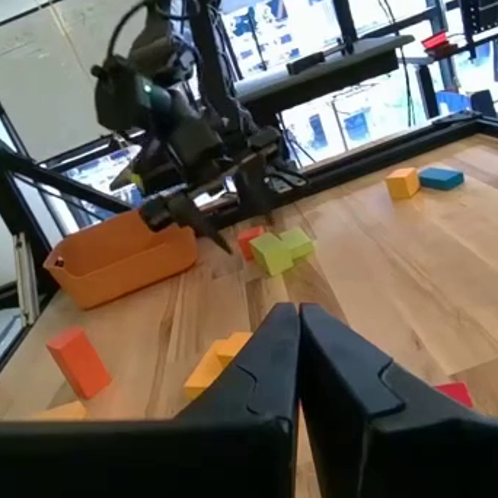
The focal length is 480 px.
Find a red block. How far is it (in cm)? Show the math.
Pixel: (74, 354)
Endpoints: (61, 333), (97, 391)
Size in the image = √((97 − 61)² + (391 − 333)²) = 68 px
Actual size ≈ 6.5 cm
Distance = focal length × actual size / size in the image = 480 × 6.5 / 68 = 45.9 cm
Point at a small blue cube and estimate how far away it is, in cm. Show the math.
Pixel: (437, 179)
Endpoints: (419, 176), (462, 182)
Size in the image = √((462 − 419)² + (182 − 176)²) = 43 px
Actual size ≈ 5.4 cm
Distance = focal length × actual size / size in the image = 480 × 5.4 / 43 = 60.3 cm
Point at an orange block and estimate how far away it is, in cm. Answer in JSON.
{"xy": [255, 232], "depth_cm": 63.6}
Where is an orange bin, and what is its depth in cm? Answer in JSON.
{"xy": [155, 255], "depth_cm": 63.2}
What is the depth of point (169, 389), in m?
0.417
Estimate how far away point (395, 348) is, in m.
0.364
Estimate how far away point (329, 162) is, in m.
0.821
